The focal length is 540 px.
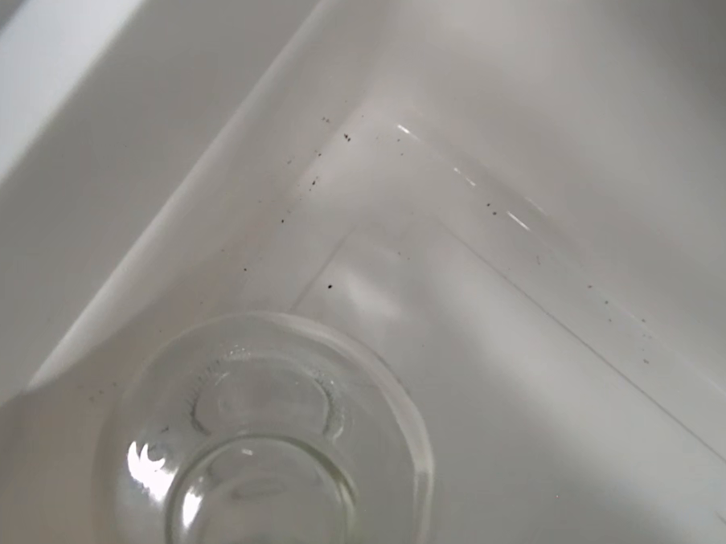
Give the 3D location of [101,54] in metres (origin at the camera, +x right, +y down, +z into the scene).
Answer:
(-0.035, -0.027, 0.068)

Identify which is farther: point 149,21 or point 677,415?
point 677,415

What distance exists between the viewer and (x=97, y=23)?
67 millimetres

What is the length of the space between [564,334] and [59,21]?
0.235 metres

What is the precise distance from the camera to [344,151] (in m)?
0.245

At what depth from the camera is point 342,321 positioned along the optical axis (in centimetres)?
24.0

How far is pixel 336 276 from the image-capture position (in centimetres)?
24.1

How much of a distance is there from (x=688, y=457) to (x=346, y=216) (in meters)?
0.177

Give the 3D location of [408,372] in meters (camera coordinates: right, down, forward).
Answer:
(0.017, 0.041, 0.244)

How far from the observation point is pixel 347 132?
0.245 metres

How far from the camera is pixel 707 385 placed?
0.263m

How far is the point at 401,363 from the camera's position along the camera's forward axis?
0.800 ft

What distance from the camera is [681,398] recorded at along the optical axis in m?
0.261

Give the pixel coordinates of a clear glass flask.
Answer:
(259, 446)

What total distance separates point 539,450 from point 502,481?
0.068 feet

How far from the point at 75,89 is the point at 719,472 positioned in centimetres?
29.0
